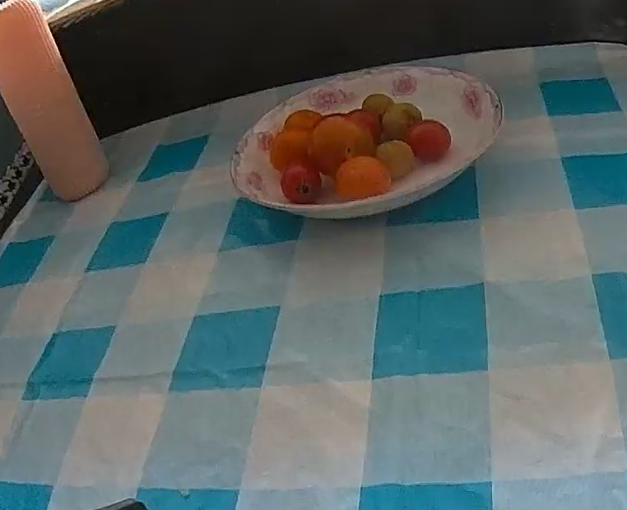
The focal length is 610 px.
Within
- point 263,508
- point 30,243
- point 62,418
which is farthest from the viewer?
point 30,243

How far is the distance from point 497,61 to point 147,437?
40.2cm

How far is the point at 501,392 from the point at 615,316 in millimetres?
71

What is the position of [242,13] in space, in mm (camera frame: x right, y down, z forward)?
(-66, -214, 510)

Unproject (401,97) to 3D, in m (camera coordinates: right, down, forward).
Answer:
(0.065, -0.123, 0.463)

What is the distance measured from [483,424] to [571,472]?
0.045 meters

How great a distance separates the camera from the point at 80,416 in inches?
12.85

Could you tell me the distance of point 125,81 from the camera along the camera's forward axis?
573 millimetres

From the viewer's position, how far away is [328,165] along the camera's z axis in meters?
0.387

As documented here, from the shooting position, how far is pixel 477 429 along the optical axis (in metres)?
0.249

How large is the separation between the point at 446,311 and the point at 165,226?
0.234 meters

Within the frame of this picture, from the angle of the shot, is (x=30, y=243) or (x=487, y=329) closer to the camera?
(x=487, y=329)

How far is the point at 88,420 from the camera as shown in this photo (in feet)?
1.059

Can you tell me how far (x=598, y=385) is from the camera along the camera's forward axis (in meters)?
0.245

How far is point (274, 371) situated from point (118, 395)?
0.095 m

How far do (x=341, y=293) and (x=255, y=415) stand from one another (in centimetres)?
8.6

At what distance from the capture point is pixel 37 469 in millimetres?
306

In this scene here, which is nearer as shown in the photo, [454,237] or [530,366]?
[530,366]

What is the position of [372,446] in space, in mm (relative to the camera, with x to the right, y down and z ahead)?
(25, 83, 259)

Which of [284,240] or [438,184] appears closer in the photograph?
[438,184]

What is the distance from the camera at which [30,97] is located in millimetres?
462

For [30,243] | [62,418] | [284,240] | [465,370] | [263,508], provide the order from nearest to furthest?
[263,508], [465,370], [62,418], [284,240], [30,243]

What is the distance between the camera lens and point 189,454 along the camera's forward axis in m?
0.285
